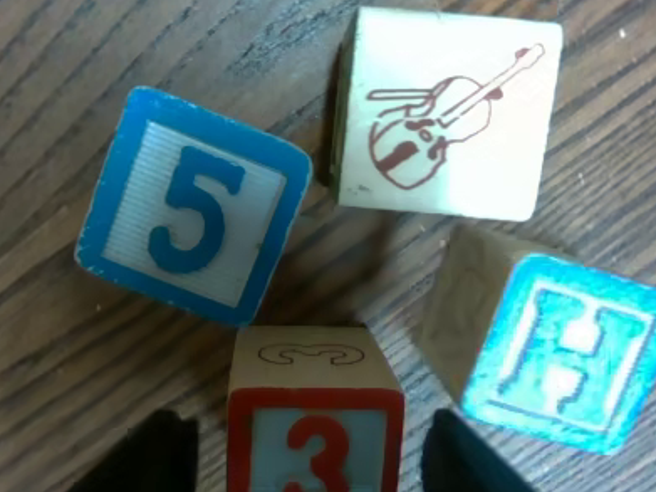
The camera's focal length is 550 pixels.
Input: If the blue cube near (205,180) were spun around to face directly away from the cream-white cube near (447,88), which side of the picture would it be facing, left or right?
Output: left
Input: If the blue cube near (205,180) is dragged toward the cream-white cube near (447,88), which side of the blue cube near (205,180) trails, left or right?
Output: left
